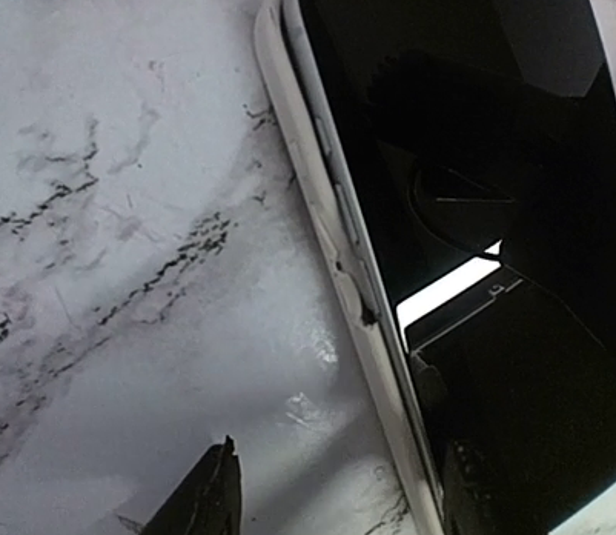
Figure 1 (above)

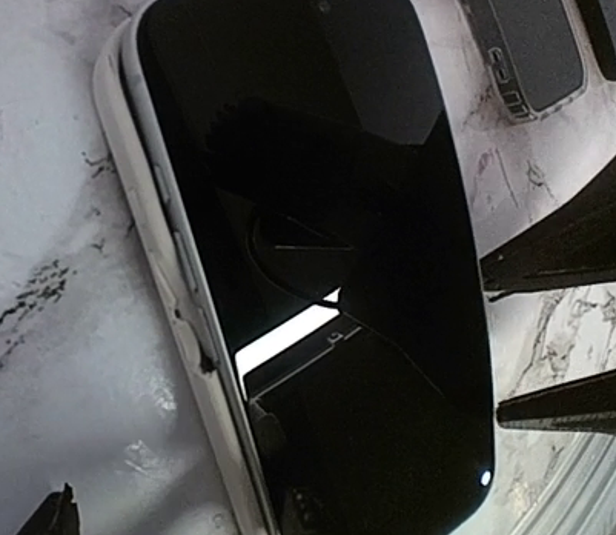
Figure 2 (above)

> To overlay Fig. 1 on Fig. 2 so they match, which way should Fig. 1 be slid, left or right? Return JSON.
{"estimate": "left"}
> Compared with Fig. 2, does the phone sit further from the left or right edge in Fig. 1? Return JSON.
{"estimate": "left"}
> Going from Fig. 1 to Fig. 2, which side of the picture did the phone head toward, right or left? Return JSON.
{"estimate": "left"}
